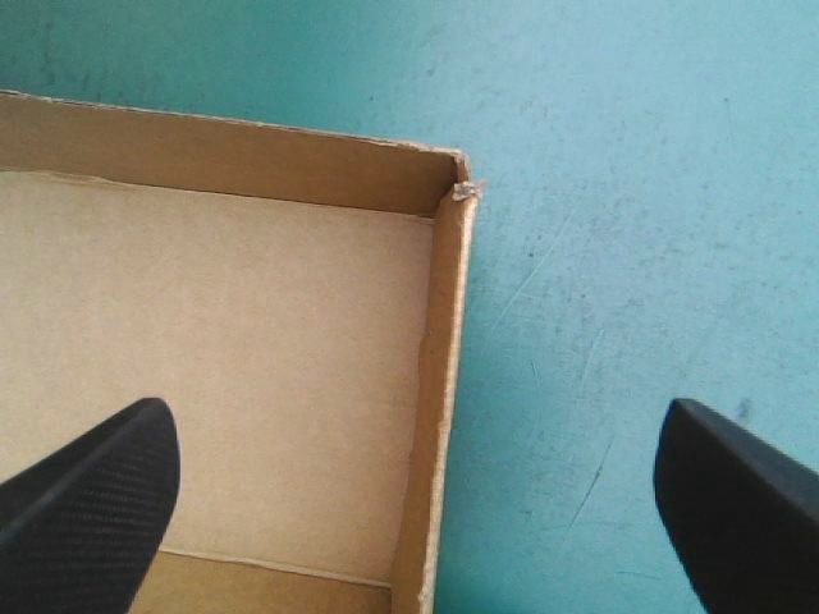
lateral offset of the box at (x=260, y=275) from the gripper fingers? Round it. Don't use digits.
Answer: eight centimetres to the left
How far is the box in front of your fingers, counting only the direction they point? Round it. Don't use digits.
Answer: nineteen centimetres
